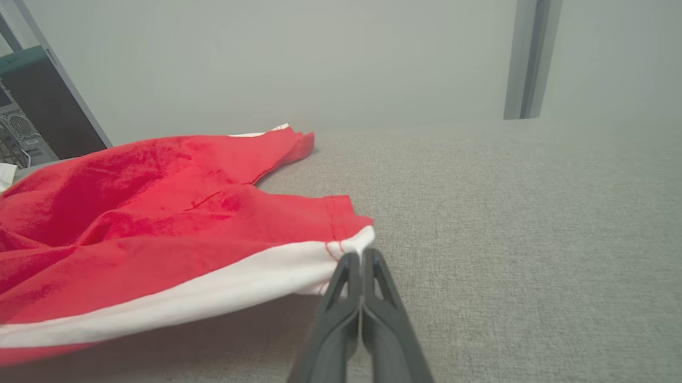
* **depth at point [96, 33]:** 0.70 m
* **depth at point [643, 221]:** 0.19 m
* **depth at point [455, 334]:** 0.15 m
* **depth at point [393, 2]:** 0.56 m
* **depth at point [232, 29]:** 0.64 m
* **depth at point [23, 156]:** 1.35 m
